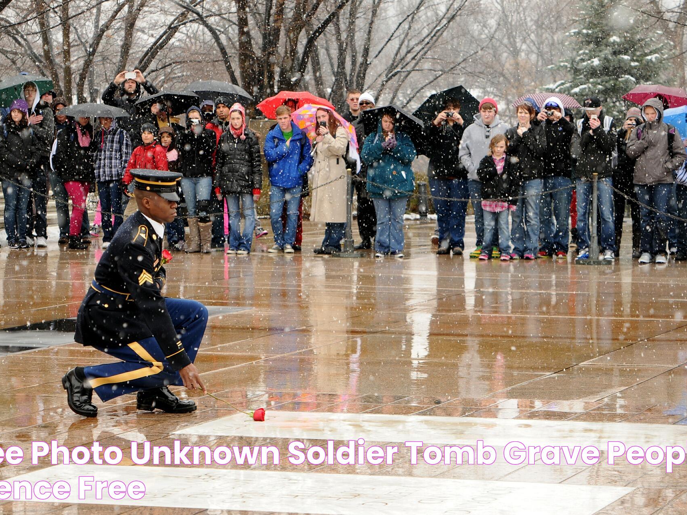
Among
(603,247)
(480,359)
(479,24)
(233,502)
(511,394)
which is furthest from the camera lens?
(479,24)

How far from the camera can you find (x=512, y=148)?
52.8 ft

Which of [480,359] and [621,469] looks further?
[480,359]

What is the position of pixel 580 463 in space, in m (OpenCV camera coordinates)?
(1.12, 0.97, 5.50)

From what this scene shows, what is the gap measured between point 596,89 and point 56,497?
106 ft

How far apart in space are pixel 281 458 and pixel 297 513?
0.91 m

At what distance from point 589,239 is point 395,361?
8.56m

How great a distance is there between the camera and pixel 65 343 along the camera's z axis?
30.7 ft

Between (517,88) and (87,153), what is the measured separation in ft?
159

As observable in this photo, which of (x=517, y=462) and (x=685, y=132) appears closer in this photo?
(x=517, y=462)

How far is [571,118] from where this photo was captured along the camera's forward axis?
55.5 feet

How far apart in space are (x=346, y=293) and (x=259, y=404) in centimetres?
543

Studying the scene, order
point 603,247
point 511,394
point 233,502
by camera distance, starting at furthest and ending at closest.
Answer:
point 603,247, point 511,394, point 233,502

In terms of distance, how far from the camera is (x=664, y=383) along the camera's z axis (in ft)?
24.9

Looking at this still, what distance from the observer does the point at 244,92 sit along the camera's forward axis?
2130 cm

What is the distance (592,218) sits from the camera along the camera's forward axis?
15.9 metres

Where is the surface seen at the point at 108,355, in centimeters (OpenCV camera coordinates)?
(-171, 72, 851)

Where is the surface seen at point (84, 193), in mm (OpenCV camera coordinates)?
(-4013, -993, 18022)

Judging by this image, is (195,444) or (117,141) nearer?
(195,444)

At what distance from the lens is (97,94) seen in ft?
148

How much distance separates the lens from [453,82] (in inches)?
2817

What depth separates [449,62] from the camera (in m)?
36.0

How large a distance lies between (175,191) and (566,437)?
2557 millimetres
